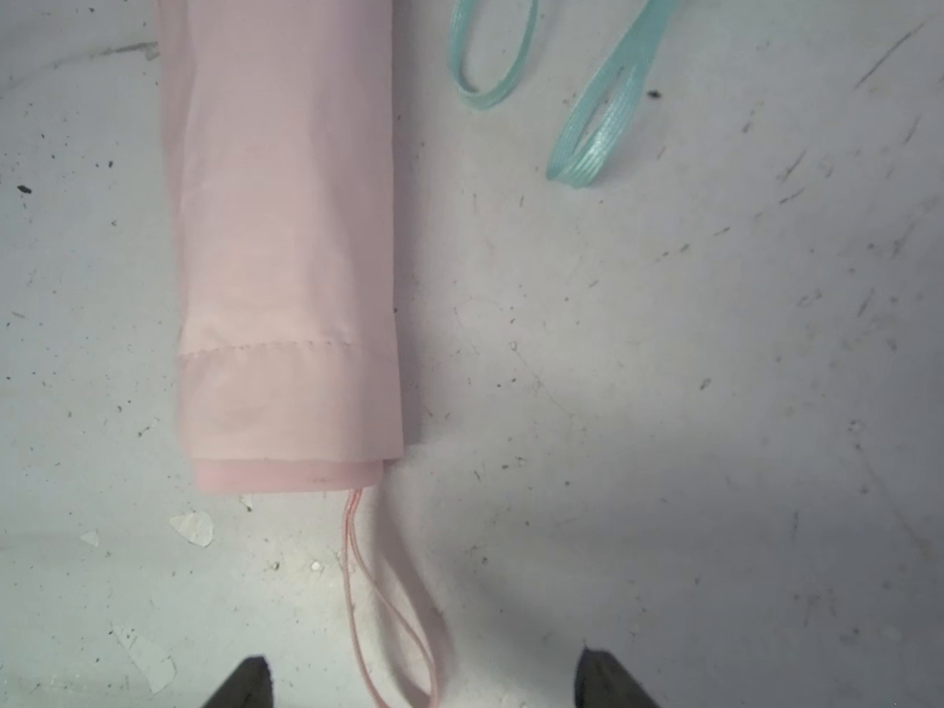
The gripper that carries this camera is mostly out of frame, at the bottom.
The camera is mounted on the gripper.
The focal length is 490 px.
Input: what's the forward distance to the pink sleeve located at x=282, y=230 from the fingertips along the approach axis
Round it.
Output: I'd say 3 in.
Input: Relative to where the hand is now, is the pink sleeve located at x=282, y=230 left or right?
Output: Looks like left.
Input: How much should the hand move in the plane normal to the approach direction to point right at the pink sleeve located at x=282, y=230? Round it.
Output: Move the gripper 2 in left and 3 in up.
